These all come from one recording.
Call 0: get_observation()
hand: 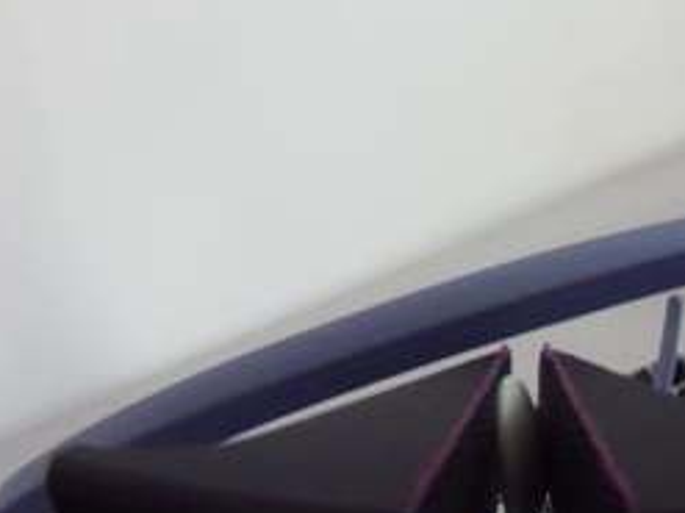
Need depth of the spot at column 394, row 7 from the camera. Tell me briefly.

It's 62.2 centimeters away.

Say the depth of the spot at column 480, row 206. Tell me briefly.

It's roughly 70.8 centimeters from the lens.

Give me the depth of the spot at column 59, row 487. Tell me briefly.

Roughly 4.9 centimeters.

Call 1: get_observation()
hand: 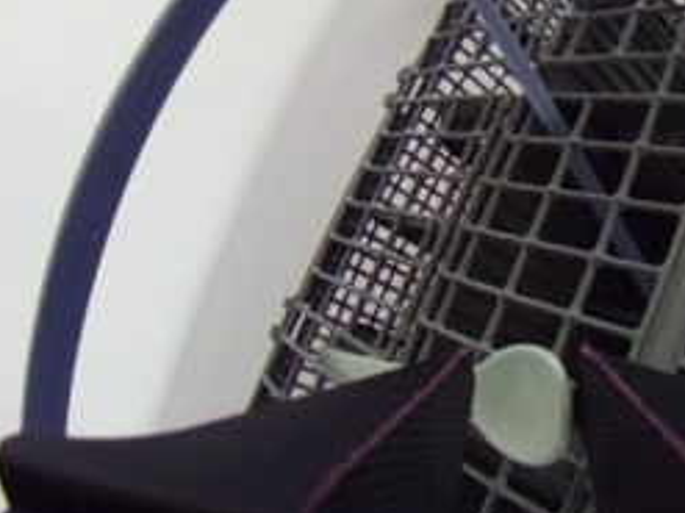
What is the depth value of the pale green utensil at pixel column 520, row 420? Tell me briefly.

11.0 centimeters.

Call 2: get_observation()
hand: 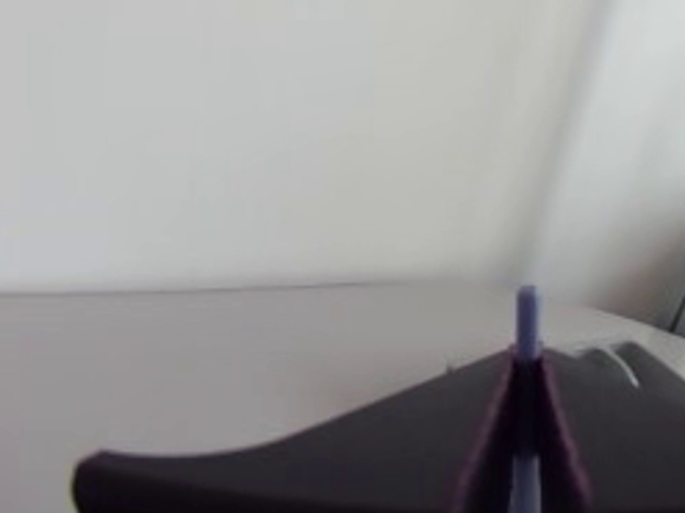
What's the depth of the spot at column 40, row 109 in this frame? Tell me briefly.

I'd estimate 56.9 centimeters.

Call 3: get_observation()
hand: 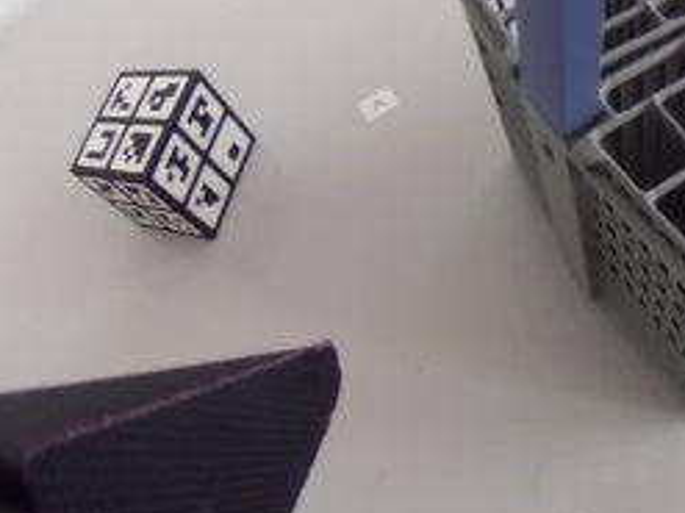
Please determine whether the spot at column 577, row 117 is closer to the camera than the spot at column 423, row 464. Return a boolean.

true

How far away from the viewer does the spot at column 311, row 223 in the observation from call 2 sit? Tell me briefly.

Close to 77.9 centimeters.

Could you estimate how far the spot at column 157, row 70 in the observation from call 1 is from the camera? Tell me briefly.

Roughly 11.9 centimeters.

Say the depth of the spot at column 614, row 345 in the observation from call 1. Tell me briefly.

Somewhere near 12.7 centimeters.

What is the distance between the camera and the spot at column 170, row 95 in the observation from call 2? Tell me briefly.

About 62.7 centimeters.

